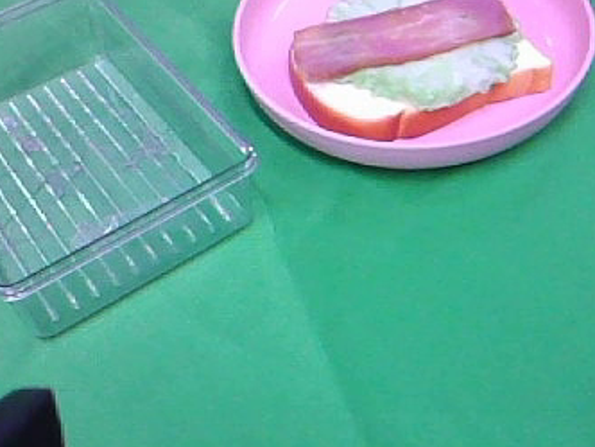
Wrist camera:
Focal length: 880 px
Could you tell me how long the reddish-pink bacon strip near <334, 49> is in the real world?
129mm
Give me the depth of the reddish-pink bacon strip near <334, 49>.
508mm
